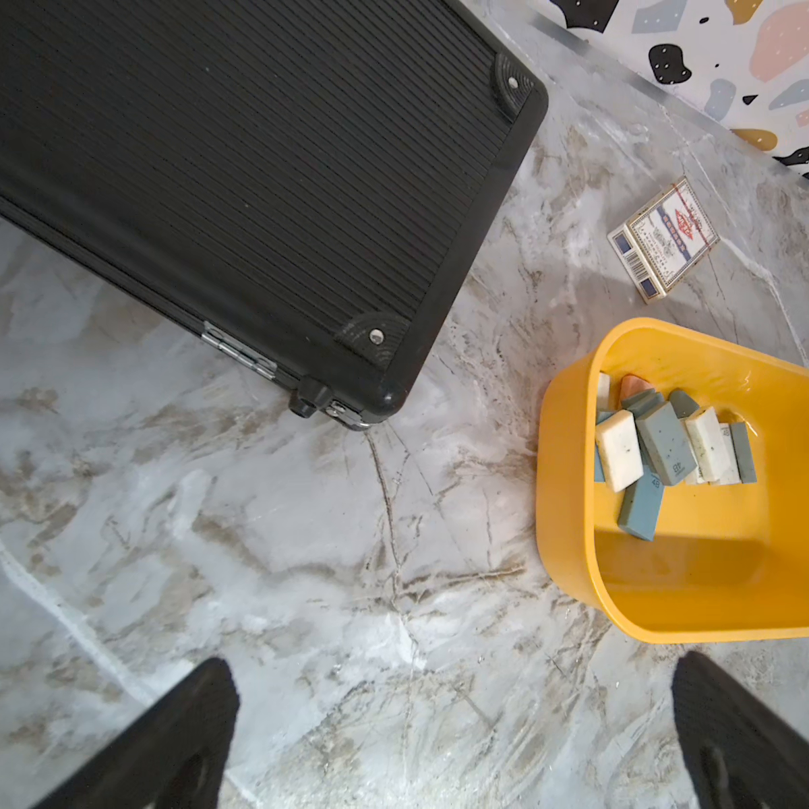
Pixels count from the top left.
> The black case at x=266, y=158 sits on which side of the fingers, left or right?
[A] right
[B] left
B
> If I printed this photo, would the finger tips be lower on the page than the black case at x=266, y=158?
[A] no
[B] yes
B
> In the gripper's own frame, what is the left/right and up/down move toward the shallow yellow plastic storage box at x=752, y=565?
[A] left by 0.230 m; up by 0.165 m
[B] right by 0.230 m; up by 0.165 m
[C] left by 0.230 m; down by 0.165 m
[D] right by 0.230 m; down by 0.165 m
D
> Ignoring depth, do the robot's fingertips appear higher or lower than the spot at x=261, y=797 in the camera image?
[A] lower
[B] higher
B
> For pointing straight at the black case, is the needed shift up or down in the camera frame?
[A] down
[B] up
B
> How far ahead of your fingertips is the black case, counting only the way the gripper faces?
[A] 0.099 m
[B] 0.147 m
B
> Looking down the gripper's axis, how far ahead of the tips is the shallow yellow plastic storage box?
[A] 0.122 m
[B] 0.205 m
B
